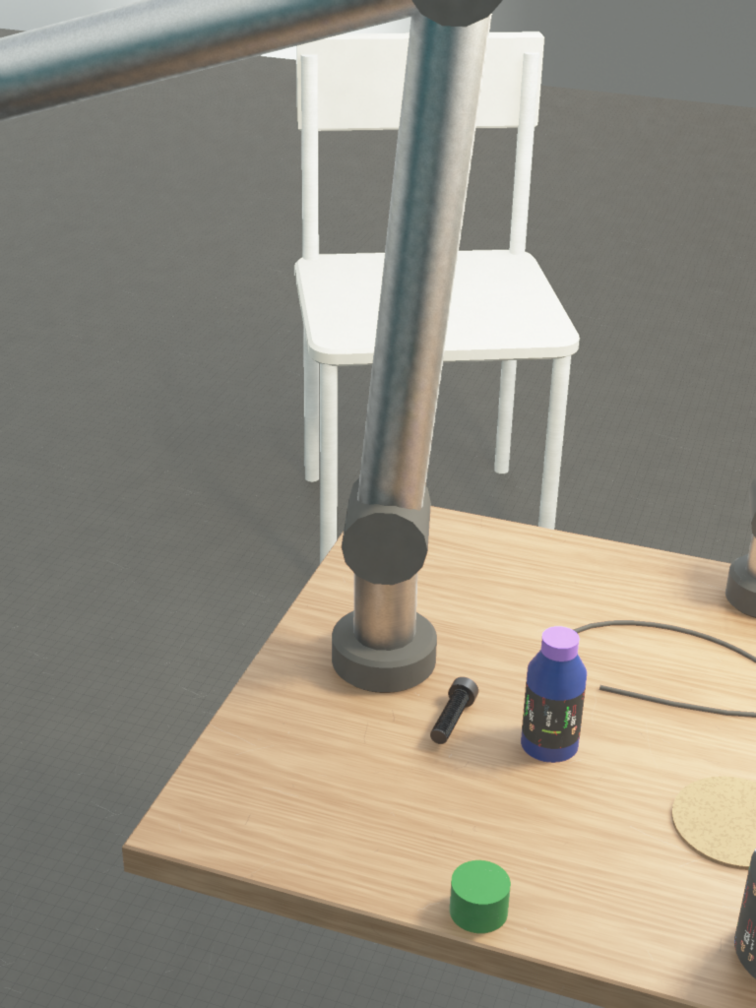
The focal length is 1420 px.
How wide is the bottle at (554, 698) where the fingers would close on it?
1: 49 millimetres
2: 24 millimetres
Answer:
1
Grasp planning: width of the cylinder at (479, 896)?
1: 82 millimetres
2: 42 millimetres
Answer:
2
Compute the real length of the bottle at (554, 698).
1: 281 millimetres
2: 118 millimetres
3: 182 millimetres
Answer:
2
